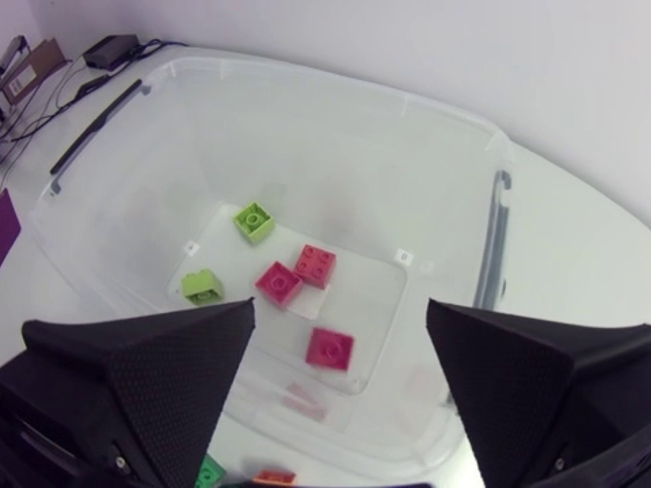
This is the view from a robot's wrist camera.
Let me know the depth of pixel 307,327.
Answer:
28.1 cm
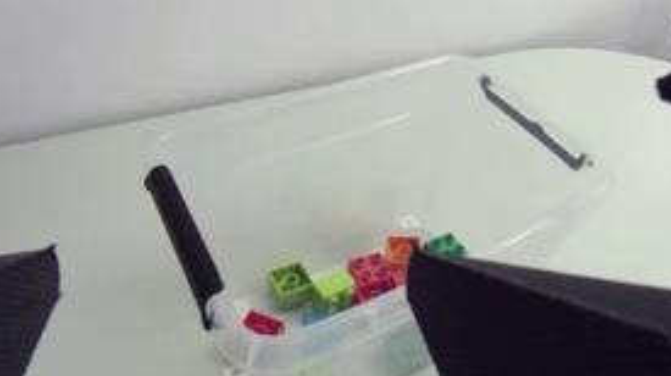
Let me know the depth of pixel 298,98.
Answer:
39.6 cm
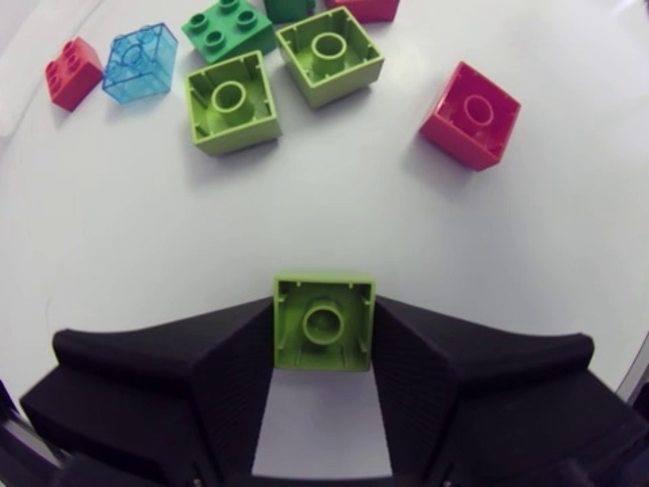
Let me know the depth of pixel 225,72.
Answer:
10.3 cm
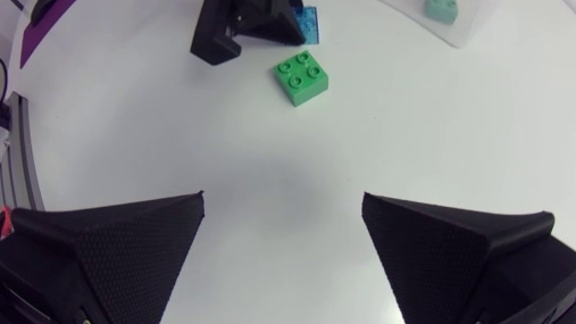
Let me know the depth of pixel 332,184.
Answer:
18.6 cm
